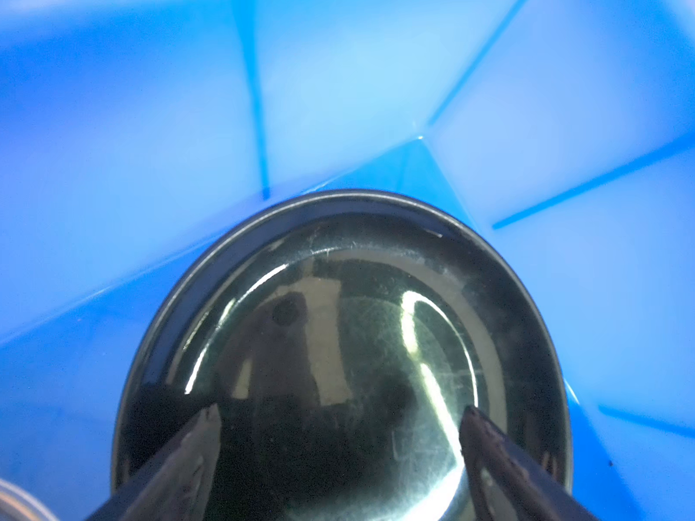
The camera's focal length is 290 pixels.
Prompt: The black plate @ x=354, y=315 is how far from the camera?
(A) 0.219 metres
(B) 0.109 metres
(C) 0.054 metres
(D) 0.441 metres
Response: (B)

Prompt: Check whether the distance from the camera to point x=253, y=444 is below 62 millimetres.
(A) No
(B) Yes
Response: (A)

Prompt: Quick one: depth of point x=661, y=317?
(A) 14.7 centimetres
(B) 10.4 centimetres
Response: (B)

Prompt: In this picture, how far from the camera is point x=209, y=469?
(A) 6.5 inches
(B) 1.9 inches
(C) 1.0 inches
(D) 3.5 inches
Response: (D)

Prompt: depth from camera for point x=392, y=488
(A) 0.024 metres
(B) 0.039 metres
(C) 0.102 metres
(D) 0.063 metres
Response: (C)

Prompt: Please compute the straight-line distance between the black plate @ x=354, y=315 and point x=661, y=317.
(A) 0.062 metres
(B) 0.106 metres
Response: (B)

